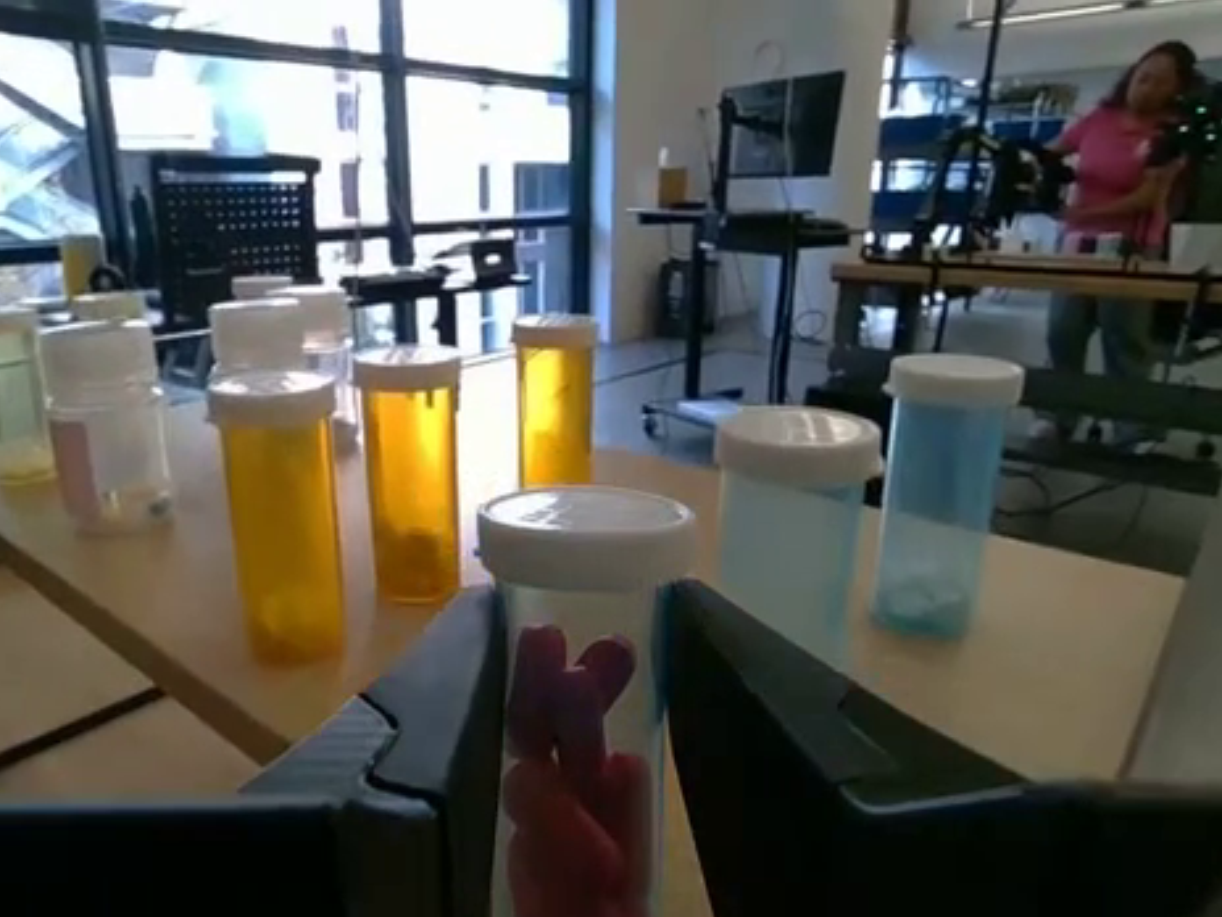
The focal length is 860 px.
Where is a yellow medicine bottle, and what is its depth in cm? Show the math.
Pixel: (404, 375)
Endpoints: (367, 474), (456, 474)
Size in pixels = 456 - 367 = 89 px
Real size ≈ 2.2 cm
Distance from the camera = focal length × real size / size in pixels = 860 × 2.2 / 89 = 21.3 cm
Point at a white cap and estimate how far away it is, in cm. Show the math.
Pixel: (585, 536)
Endpoints: (480, 538), (693, 538)
Size in pixels = 693 - 480 = 213 px
Real size ≈ 2.4 cm
Distance from the camera = focal length × real size / size in pixels = 860 × 2.4 / 213 = 9.7 cm
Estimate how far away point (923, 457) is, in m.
0.187
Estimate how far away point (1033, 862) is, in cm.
4.0
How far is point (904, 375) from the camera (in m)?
0.185
